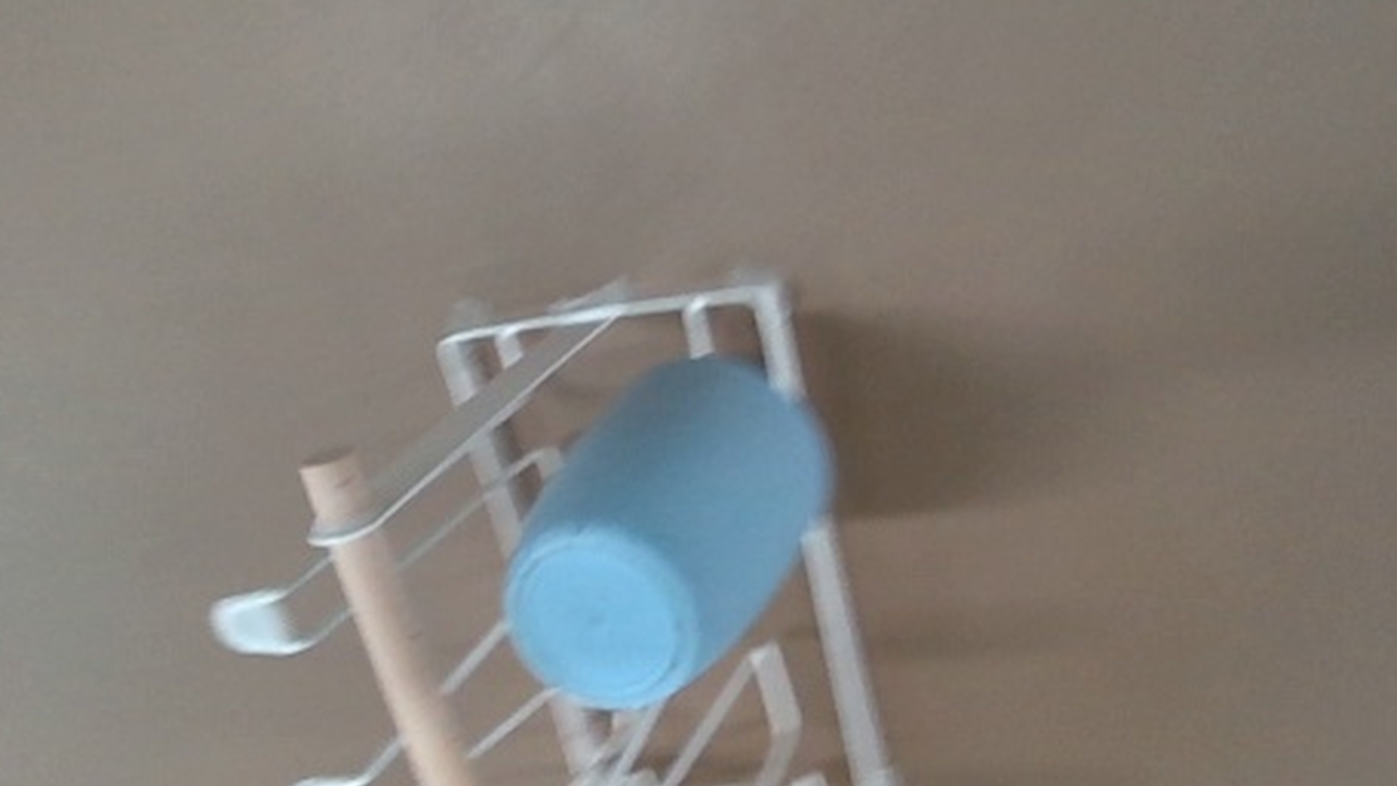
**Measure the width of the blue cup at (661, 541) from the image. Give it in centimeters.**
6.4 centimeters

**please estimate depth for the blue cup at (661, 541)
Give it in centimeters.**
28.7 centimeters

